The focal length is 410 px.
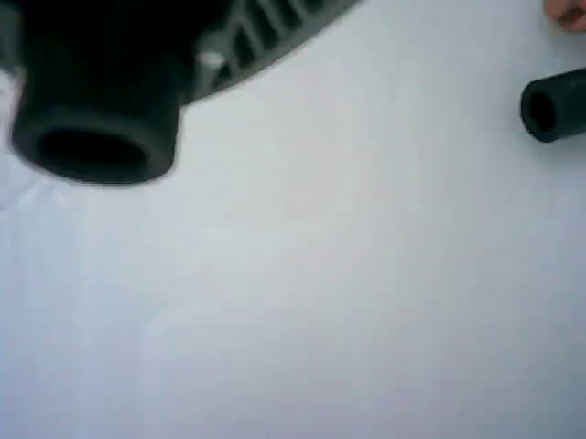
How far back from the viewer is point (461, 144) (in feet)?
0.782

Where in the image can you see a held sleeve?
(92,110)

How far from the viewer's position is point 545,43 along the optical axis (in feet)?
0.754

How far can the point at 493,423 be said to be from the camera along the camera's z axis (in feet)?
0.837
